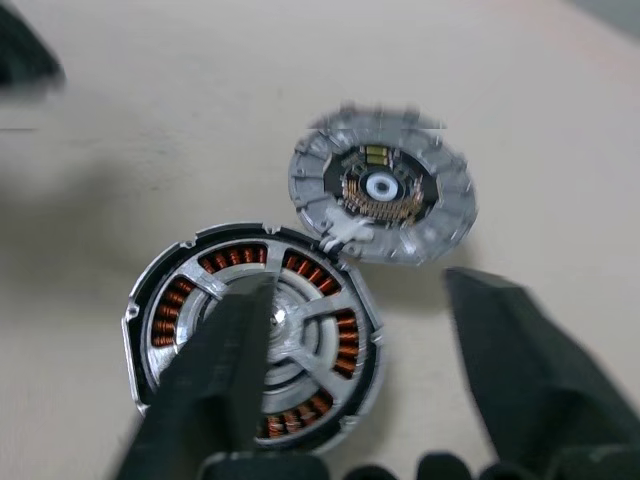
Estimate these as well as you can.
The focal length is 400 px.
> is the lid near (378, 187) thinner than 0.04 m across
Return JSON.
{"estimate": false}
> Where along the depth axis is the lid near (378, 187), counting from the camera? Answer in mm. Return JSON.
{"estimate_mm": 181}
